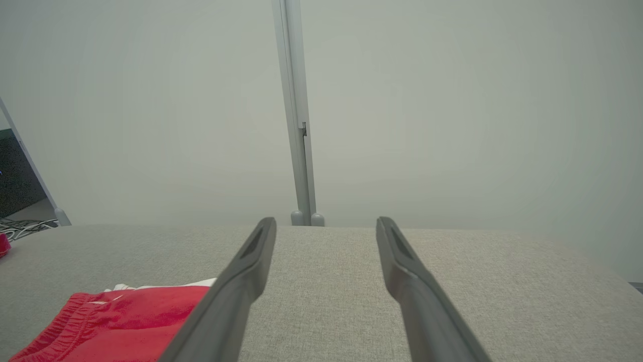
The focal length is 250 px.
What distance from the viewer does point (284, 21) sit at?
55.3 cm

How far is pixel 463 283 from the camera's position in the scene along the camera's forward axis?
0.285m

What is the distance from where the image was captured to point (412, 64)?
53.3 centimetres

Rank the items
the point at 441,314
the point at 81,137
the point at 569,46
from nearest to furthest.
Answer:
the point at 441,314 → the point at 569,46 → the point at 81,137

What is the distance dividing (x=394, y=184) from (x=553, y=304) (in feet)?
1.440

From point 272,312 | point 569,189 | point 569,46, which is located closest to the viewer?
point 272,312

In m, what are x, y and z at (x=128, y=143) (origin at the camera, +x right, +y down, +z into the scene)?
(-0.598, -0.182, 0.756)

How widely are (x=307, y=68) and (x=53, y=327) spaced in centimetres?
59.9

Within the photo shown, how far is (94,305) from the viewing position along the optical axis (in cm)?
22.9

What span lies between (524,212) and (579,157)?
0.559 ft

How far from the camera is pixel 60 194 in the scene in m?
0.900

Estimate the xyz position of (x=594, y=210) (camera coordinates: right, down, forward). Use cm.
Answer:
(68.2, 2.2, 58.7)

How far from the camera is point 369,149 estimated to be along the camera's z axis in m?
0.631

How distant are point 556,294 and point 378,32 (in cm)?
54.6

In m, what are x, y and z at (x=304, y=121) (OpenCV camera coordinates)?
(-0.044, -0.205, 0.635)

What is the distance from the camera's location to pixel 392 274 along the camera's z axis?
8.4 centimetres

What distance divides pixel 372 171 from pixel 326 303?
451mm

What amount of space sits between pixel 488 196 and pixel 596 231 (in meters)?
0.298

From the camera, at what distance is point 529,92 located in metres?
0.512

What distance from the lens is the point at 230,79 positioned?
0.626 metres

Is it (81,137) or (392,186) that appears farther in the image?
(81,137)

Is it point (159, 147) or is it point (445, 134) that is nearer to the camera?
point (445, 134)

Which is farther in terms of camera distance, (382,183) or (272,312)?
(382,183)
